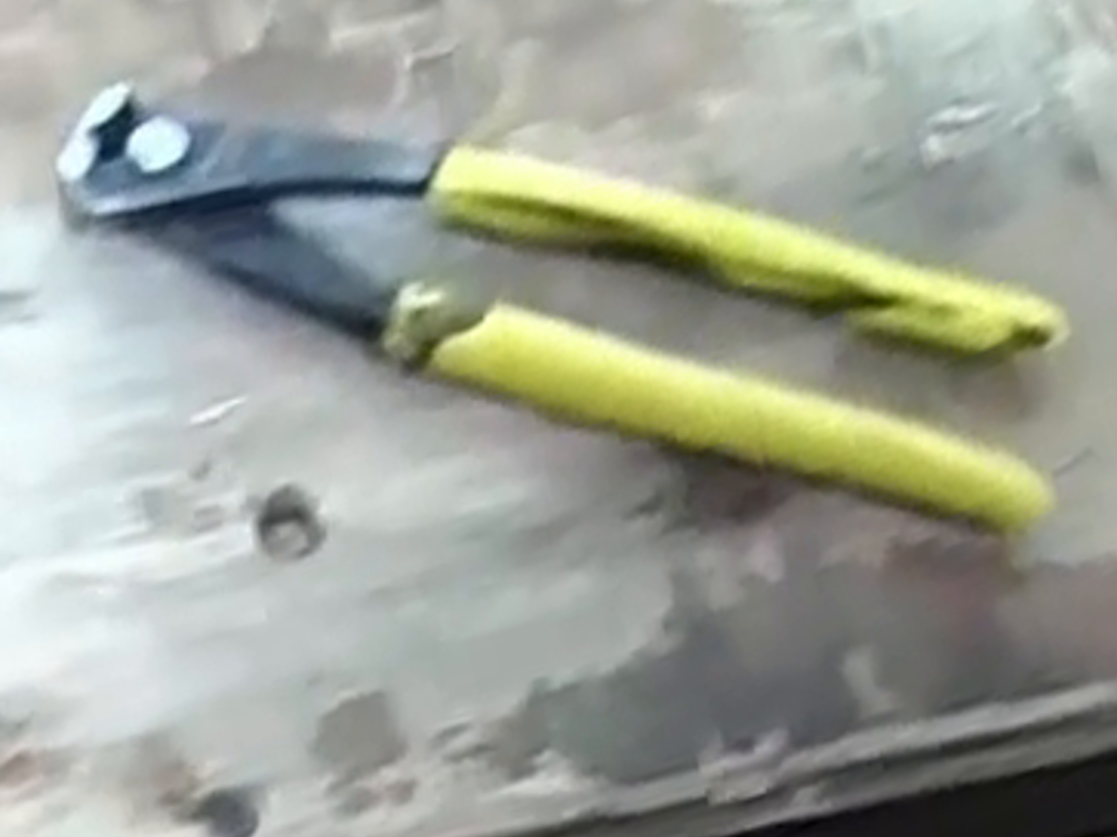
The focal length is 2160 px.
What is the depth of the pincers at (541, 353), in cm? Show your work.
Edge pixels: (70, 220), (1025, 462)
Actual span ≈ 16.6 cm
Span in pixels = √((1025 - 70)² + (462 - 220)²) = 985 px
Depth = focal length × actual span / span in pixels = 2160 × 16.6 / 985 = 36.4 cm
